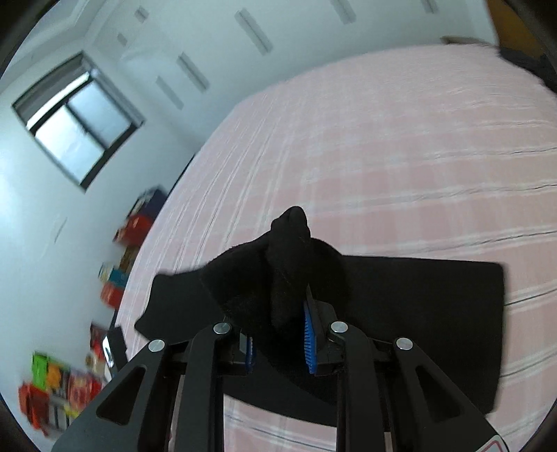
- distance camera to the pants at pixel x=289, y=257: 5 in
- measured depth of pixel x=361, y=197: 12 in
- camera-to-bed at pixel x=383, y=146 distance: 14 in
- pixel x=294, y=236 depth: 5 in
